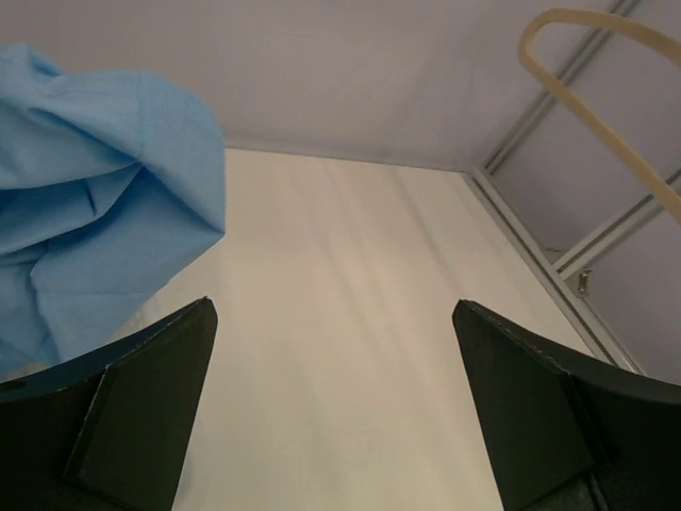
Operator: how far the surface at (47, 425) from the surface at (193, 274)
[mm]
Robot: ~456 millimetres
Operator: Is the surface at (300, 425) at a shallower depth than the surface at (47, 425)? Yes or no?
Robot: No
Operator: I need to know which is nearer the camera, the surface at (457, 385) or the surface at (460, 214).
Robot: The surface at (457, 385)
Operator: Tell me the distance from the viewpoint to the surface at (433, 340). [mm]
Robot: ~590 millimetres
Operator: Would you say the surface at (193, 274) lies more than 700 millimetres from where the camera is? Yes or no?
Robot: No
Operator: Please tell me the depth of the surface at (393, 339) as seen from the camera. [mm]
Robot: ~561 millimetres
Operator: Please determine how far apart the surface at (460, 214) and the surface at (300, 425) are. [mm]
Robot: ~572 millimetres
